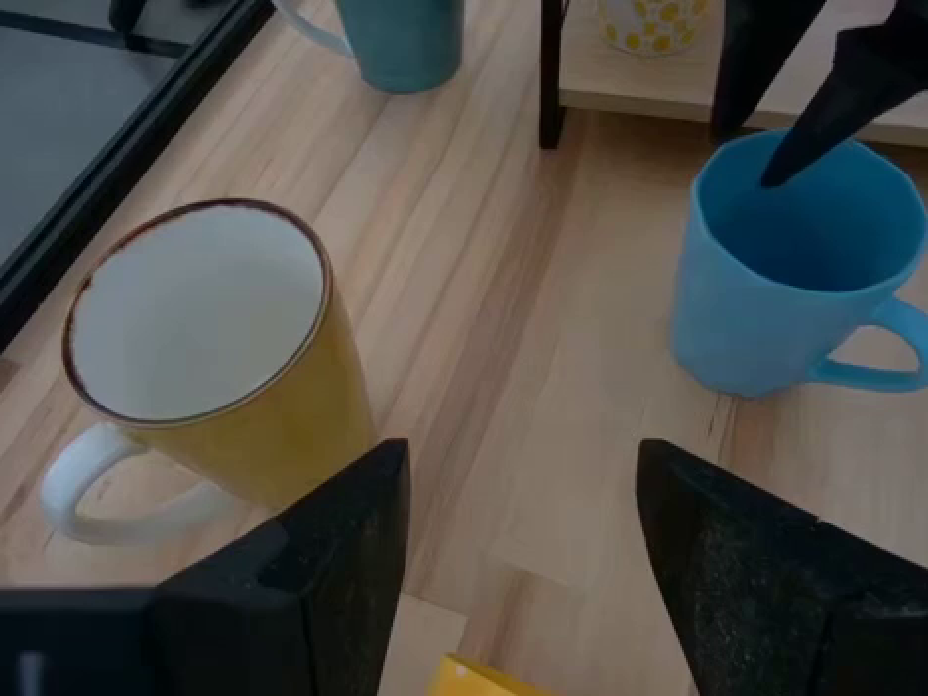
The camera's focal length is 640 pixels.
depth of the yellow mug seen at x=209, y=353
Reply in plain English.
About 0.212 metres from the camera.
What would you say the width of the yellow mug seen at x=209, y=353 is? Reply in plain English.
Roughly 0.090 metres.
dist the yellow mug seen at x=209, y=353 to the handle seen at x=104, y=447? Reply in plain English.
approx 0.047 metres
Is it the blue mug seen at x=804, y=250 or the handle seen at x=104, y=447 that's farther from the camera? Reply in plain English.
The more distant is the blue mug.
